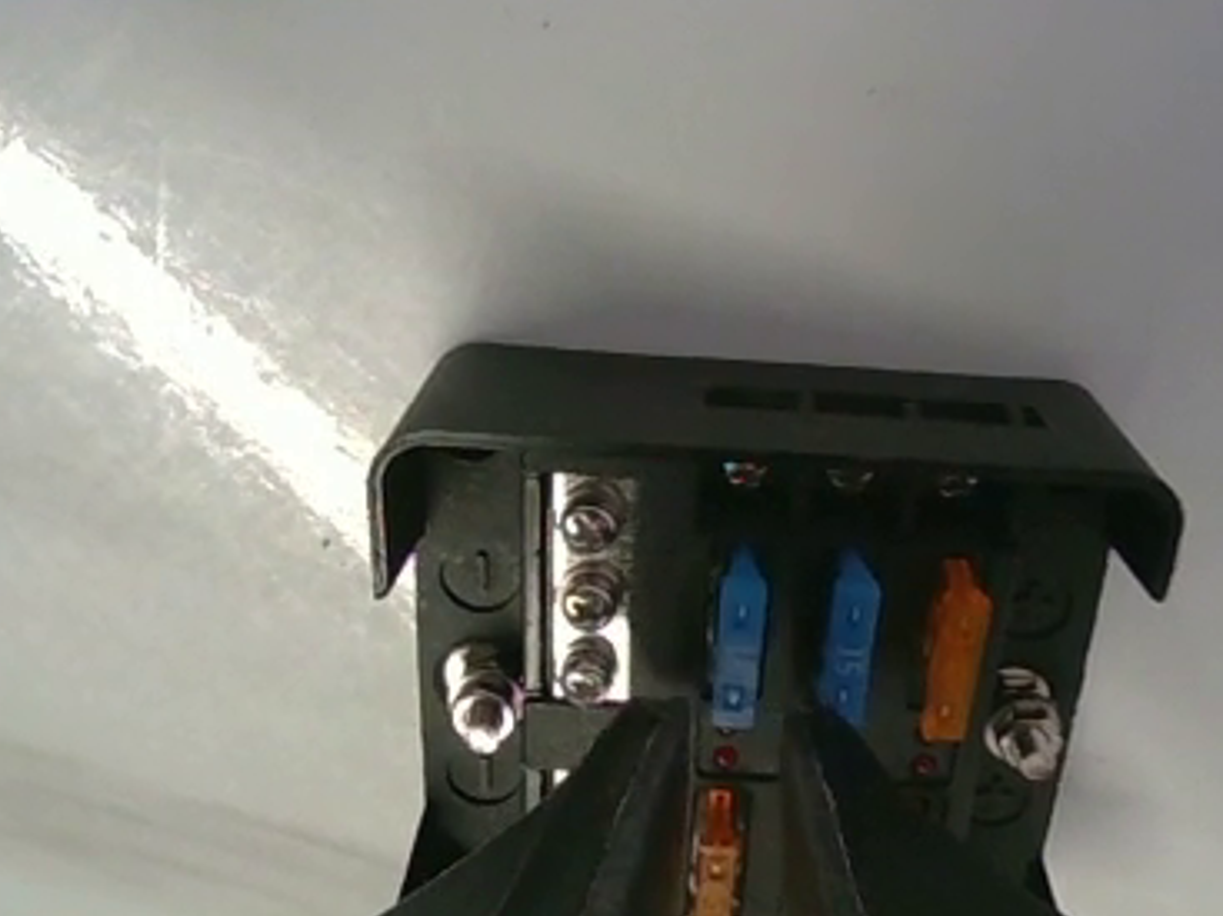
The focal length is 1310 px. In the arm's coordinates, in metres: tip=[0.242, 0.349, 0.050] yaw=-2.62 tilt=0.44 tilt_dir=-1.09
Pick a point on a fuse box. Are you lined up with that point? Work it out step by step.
Fuse box: pixel (764, 398)
Going straight down, the gripper lands at: (707, 715)
Error right in the image: about 0.007 m
Error up in the image: about 0.033 m
Image right, in the arm's axes = (cos(yaw), sin(yaw)) = (cos(-2.62), sin(-2.62)) = (-0.867, -0.498)
Image up, in the arm's axes = (-sin(yaw), cos(yaw)) = (0.498, -0.867)
Move = error right * image right + error up * image up = 0.007 * (-0.867, -0.498) + 0.033 * (0.498, -0.867) = (0.010, -0.032) m
New position = tip + move = (0.242, 0.349) + (0.010, -0.032) = (0.252, 0.317) m
Distance to move = sqrt(0.010^2 + (-0.032)^2) = 0.034 m
Lined up (within 0.02 m)? 0.034 >= 0.02, so no
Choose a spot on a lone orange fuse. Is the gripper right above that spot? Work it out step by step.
Lone orange fuse: pixel (718, 881)
Going straight down, the gripper lands at: (707, 715)
Error right in the image: about 0.000 m
Error up in the image: about -0.023 m
Image right, in the arm's axes = (cos(yaw), sin(yaw)) = (cos(-2.62), sin(-2.62)) = (-0.867, -0.498)
Image up, in the arm's axes = (-sin(yaw), cos(yaw)) = (0.498, -0.867)
Move = error right * image right + error up * image up = 0.000 * (-0.867, -0.498) + (-0.023) * (0.498, -0.867) = (-0.011, 0.020) m
New position = tip + move = (0.242, 0.349) + (-0.011, 0.020) = (0.231, 0.369) m
Distance to move = sqrt((-0.011)^2 + 0.020^2) = 0.023 m
Lined up (within 0.02 m)? 0.023 >= 0.02, so no
